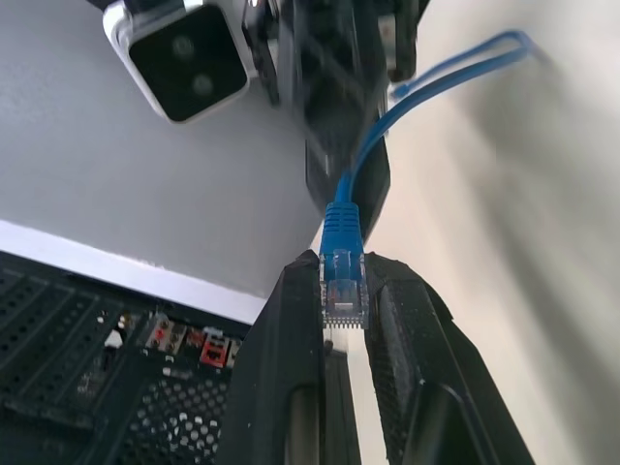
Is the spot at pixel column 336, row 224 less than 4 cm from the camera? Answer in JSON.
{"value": false}
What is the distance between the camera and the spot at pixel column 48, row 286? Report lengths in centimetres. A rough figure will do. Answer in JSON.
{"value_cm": 35}
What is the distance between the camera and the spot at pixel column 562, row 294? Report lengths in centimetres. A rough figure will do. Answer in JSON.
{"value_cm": 13}
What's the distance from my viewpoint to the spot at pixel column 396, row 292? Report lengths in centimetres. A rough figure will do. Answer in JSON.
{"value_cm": 8}
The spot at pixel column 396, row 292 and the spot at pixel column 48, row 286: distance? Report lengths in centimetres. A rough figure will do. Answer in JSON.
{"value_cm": 39}
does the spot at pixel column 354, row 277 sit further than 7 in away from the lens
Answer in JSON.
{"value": false}
